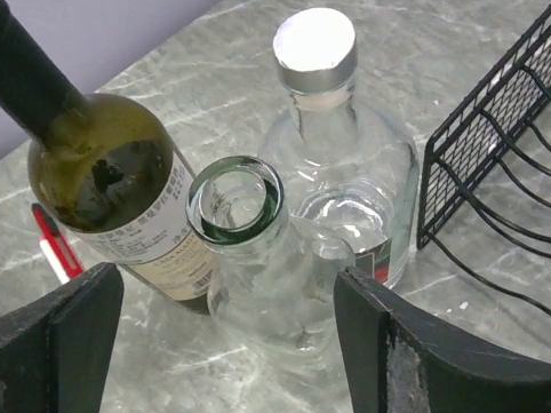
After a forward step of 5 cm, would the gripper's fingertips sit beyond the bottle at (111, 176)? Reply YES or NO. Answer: NO
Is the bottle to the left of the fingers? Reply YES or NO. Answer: YES
